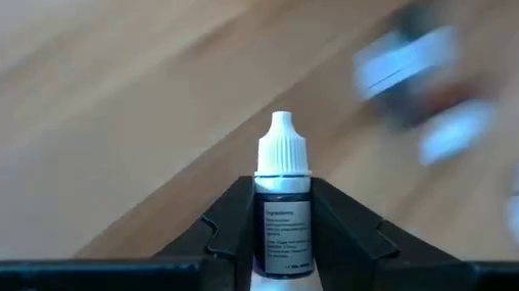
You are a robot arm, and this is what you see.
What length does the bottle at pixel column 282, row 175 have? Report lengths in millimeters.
approximately 49mm
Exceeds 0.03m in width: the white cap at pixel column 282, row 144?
no
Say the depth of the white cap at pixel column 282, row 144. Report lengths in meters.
approximately 0.098m
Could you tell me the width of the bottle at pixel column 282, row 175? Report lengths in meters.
approximately 0.016m
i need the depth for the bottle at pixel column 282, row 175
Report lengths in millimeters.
approximately 95mm
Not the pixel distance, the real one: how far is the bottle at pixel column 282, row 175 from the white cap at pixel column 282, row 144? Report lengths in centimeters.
approximately 0.9cm
